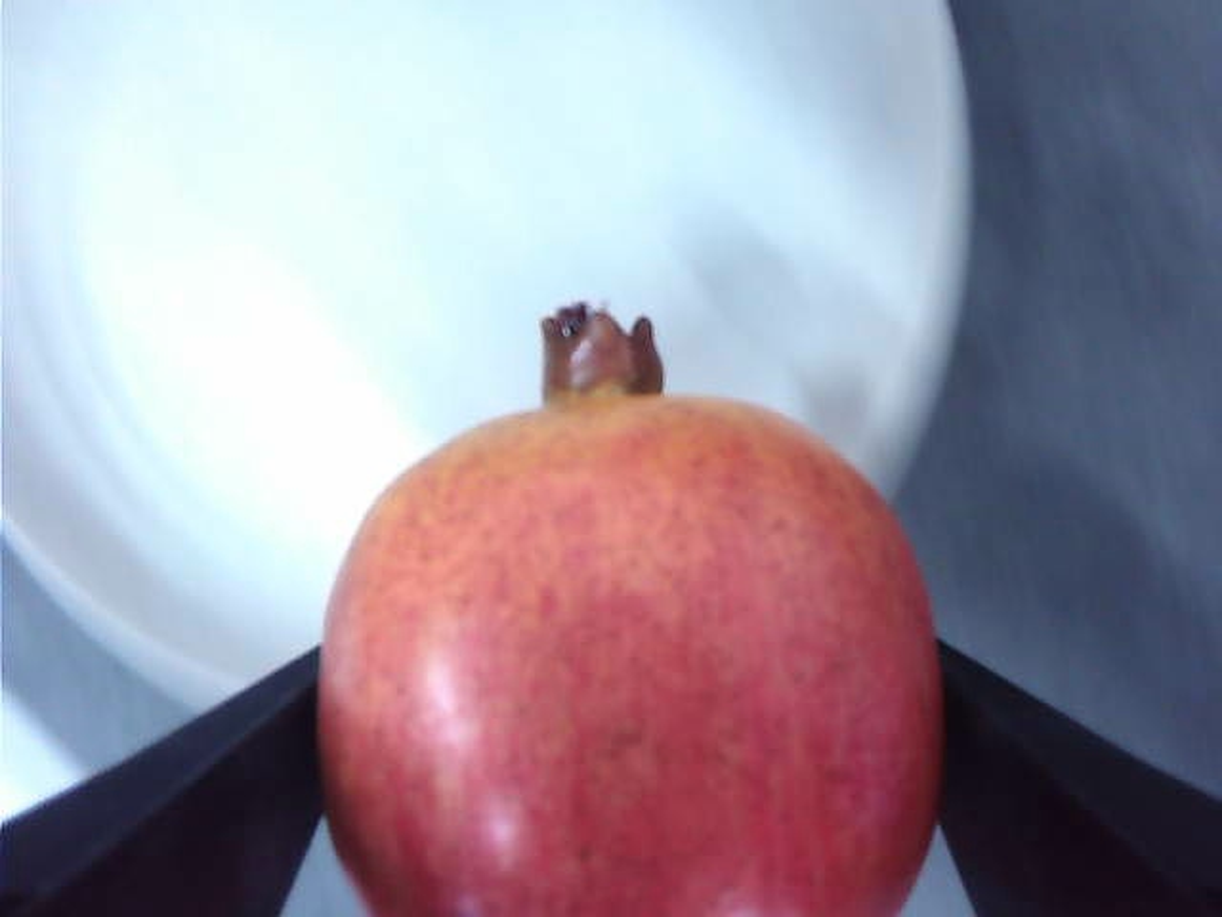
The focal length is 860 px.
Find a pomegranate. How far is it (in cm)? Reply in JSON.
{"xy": [631, 679], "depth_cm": 8.2}
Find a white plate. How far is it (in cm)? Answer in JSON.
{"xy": [298, 220], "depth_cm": 18.2}
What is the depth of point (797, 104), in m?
0.169
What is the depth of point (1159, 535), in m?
0.170
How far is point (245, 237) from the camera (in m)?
0.183
